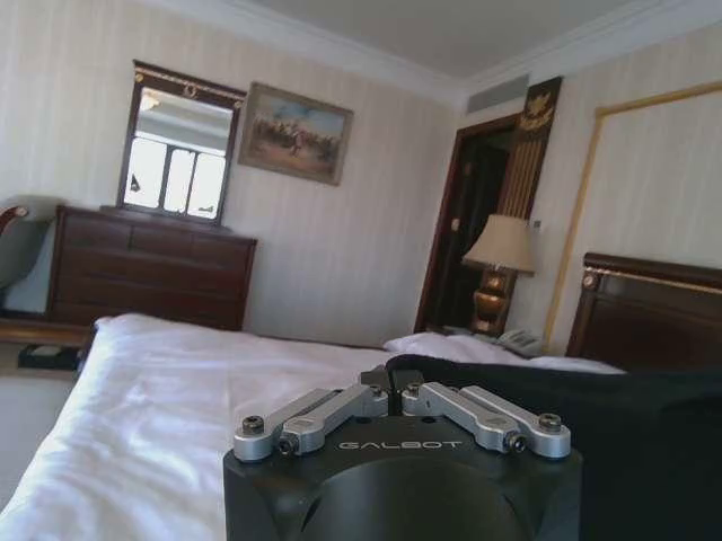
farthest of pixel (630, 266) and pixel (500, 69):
Pixel (500, 69)
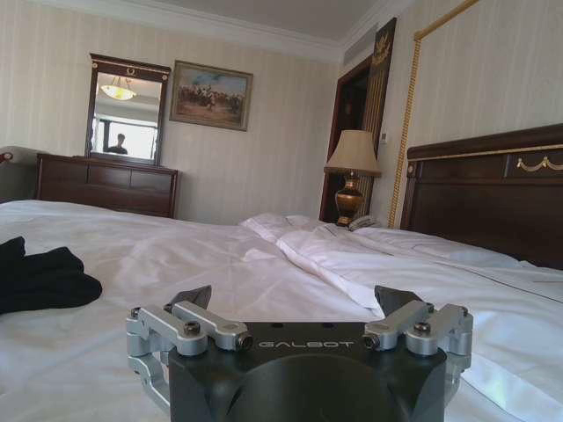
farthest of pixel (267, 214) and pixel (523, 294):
Pixel (267, 214)
